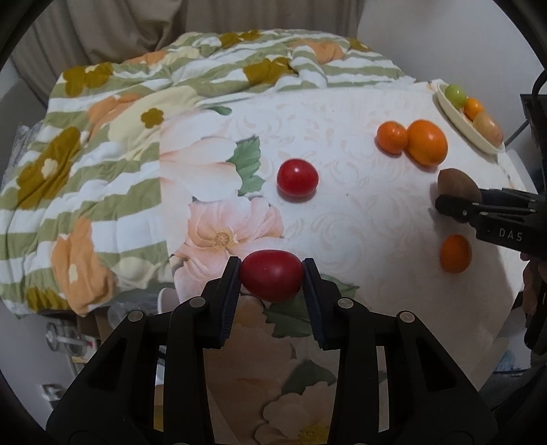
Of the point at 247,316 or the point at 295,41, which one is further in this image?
the point at 295,41

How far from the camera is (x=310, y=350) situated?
12.0cm

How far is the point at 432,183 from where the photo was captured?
0.617ft

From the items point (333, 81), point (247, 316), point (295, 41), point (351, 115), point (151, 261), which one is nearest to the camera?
point (247, 316)

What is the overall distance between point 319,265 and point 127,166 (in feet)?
1.668

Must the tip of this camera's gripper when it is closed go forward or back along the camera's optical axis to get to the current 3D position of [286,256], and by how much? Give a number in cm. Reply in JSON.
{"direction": "back", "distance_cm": 2.4}

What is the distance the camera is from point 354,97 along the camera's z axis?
25.2 cm

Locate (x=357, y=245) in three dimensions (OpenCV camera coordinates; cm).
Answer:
(6.8, 2.9, 15.6)

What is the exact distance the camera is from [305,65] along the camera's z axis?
0.510 meters

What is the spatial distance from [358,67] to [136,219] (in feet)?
3.054

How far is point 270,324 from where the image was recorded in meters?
0.129

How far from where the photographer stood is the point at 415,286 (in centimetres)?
13.9

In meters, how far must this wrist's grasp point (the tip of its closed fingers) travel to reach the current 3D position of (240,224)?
0.046

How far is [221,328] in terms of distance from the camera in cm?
6.5

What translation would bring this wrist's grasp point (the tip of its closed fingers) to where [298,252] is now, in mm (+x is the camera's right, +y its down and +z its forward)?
(20, -3, 23)

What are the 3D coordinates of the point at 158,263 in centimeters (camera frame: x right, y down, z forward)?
(-22.2, 10.5, 36.0)

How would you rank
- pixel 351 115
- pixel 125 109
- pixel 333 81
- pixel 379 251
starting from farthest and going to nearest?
1. pixel 333 81
2. pixel 125 109
3. pixel 351 115
4. pixel 379 251

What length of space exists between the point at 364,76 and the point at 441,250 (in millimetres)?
759

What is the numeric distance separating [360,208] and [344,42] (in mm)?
1061

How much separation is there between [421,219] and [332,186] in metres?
0.097

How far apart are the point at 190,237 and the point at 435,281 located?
0.708ft

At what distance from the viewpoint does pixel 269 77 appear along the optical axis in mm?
553

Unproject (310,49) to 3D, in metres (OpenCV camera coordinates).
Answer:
(0.144, -0.606, 0.619)

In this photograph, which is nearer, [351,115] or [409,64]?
[351,115]

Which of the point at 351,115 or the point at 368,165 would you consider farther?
the point at 351,115

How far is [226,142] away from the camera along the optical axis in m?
0.201

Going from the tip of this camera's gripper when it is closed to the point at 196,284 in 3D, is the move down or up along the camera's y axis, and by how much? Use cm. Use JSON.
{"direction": "down", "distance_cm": 1.9}
